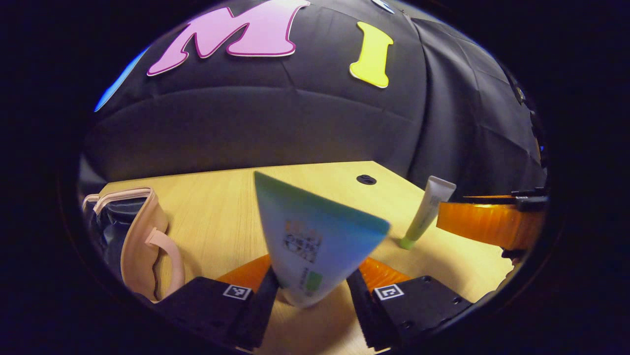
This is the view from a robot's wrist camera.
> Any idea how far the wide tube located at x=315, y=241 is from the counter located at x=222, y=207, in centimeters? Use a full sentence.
distance from the wide tube located at x=315, y=241 to the counter located at x=222, y=207 is roughly 26.3 centimeters
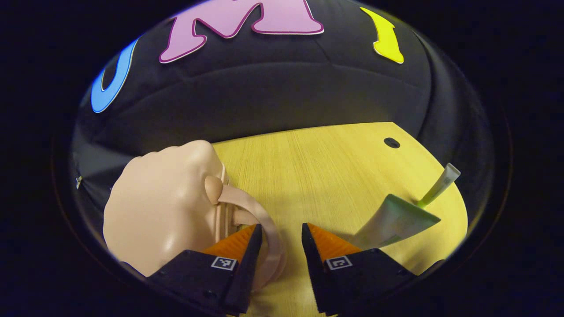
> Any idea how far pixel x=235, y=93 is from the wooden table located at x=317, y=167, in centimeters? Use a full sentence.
distance from pixel x=235, y=93 to the wooden table located at x=317, y=167 is roughly 27.0 centimeters
